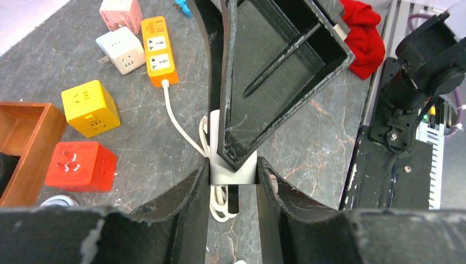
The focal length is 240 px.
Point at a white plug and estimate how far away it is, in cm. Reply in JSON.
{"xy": [118, 43], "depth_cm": 42.0}
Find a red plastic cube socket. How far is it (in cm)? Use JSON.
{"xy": [83, 164], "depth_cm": 31.3}
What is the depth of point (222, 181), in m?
0.10
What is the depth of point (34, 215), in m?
0.03
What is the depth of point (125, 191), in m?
0.36
